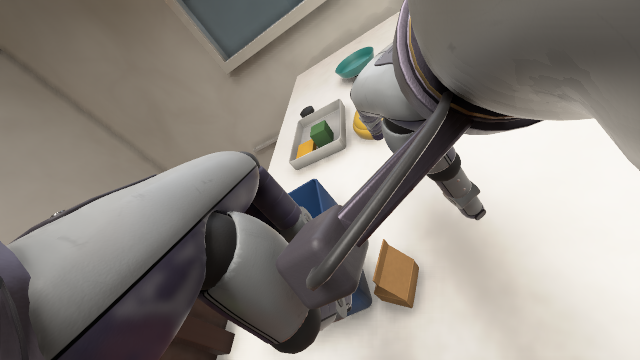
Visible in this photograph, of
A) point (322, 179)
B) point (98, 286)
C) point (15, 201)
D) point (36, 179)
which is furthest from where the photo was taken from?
point (36, 179)

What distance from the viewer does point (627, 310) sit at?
21.9 centimetres

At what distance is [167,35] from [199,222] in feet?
5.452

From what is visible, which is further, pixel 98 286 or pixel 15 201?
pixel 15 201

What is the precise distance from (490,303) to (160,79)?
1.822 meters

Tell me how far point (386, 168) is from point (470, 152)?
41.1 cm

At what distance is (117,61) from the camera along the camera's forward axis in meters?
1.431

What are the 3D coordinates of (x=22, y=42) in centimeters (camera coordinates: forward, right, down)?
(138.7, -165.4, -76.4)

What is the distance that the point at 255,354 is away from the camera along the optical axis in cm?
38.9

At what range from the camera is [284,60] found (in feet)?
4.514

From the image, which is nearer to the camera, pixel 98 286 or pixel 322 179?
pixel 98 286

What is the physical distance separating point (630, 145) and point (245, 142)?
1858 millimetres

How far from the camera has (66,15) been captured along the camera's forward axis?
128.3 cm

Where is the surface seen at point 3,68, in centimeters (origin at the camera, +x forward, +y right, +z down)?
(139.9, -177.5, -62.5)

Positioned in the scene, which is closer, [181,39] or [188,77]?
[181,39]

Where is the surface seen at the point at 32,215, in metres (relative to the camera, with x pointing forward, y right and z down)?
(1.294, -1.490, 0.184)

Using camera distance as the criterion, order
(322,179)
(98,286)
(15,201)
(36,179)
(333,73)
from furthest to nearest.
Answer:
(36,179) → (15,201) → (333,73) → (322,179) → (98,286)

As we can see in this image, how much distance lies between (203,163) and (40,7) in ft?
6.555

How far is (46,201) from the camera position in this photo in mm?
1357

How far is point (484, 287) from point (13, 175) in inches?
80.17

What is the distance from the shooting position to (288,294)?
0.288 ft

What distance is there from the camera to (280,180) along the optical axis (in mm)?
701

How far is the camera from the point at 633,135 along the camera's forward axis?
0.023m
